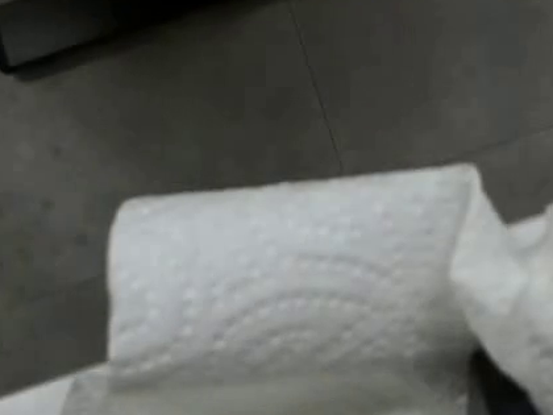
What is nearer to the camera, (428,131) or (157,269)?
(157,269)

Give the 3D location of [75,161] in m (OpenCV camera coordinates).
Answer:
(-0.223, -0.049, 1.118)

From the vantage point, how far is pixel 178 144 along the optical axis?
3.616ft

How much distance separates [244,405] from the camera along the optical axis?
17.0cm

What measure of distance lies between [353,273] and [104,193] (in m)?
0.973

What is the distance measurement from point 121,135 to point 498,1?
0.440 metres

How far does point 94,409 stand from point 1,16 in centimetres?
98.8

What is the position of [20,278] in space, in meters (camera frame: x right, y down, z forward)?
(-0.288, 0.083, 1.117)

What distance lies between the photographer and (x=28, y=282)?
3.658 feet

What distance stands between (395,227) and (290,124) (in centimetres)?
93.1

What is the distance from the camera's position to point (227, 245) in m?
0.164

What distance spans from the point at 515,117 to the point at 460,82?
0.236 feet

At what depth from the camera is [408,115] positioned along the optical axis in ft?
3.504

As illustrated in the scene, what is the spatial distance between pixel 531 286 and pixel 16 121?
3.419 ft

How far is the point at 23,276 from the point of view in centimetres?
111.6

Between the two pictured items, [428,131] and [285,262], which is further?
[428,131]

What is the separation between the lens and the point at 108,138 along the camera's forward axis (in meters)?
1.115

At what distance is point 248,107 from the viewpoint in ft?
3.590

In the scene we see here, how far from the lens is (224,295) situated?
0.162 metres

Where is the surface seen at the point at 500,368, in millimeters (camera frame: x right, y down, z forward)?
(36, 26, 151)
